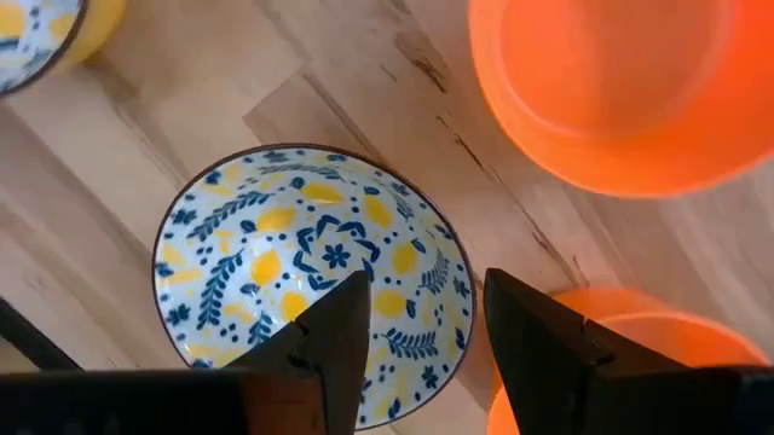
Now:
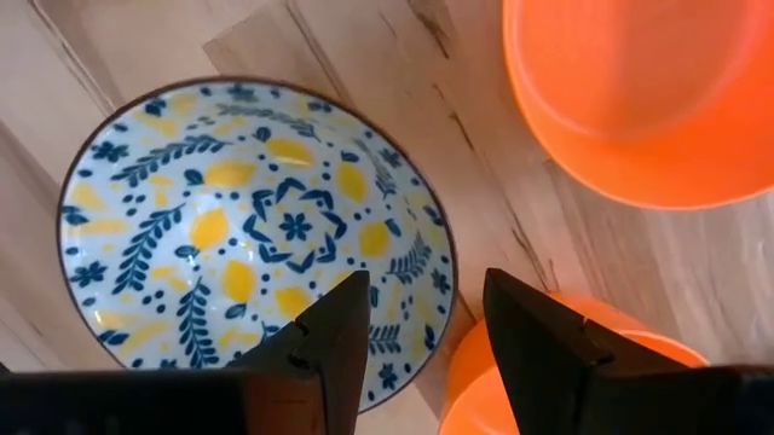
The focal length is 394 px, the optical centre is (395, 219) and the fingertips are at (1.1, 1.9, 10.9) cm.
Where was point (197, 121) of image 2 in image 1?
[245, 182]
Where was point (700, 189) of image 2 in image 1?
[696, 173]
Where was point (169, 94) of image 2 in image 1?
[222, 167]
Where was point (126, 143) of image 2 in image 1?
[194, 208]
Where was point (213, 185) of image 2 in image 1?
[264, 230]
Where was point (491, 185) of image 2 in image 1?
[506, 196]
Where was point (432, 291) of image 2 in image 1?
[456, 297]
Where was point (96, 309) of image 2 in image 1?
[185, 343]
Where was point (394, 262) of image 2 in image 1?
[424, 276]
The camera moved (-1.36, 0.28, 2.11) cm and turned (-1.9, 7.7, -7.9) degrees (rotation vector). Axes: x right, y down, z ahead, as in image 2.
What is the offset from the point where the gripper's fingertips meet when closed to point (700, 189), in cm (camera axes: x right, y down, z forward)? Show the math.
In image 1: (696, 173)
Lens distortion: small
Corrected for the turn = (696, 173) rotated by (1.9, -7.7, 7.9) degrees = (624, 199)
Parallax in x = 624 − 700 = -76 px
Pixels from centre = 624 − 395 = 229 px
Depth = (focal length × move right − pixels from centre × move ahead) ÷ parallax = (394 × (-1.36) − 229 × 2.11) ÷ (-76) = (-535.84 − 483.19) ÷ (-76) = -1019.03 ÷ (-76) = 13.4 cm
Right of the camera = (x − centre x) × depth ÷ focal length = (700 − 395) × 13.4 ÷ 394 = 10.4 cm
Down from the camera = (y − centre y) × depth ÷ focal length = (189 − 219) × 13.4 ÷ 394 = -1.0 cm
From the fingertips = (right, down, depth) − fingertips = (10.4, -1.0, 13.4) − (1.1, 1.9, 10.9) = (9.3, -2.9, 2.5) cm
Between the fingers? no
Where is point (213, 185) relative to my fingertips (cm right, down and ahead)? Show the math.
In image 1: (264, 230)
Lens distortion: small, but the parallax is too slight for a reliable depth
Depth by eye ≈ 14.8 cm
Right of the camera = (x − centre x) × depth ÷ focal length = (213 − 395) × 14.8 ÷ 394 = -6.8 cm
Down from the camera = (y − centre y) × depth ÷ focal length = (185 − 219) × 14.8 ÷ 394 = -1.3 cm
From the fingertips = (right, down, depth) − fingertips = (-6.8, -1.3, 14.8) − (1.1, 1.9, 10.9) = (-7.9, -3.2, 3.9) cm
Between the fingers? no
